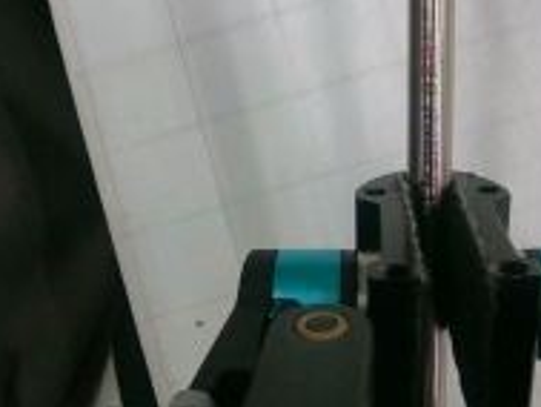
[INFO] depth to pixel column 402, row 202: 9 cm
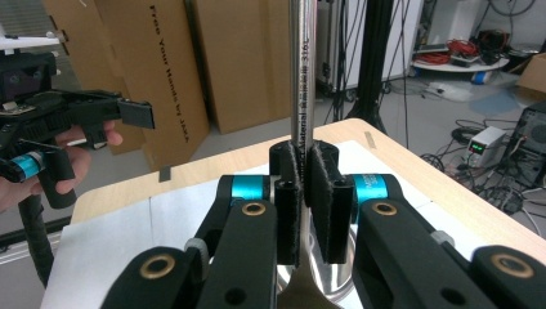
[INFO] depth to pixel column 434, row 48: 255 cm
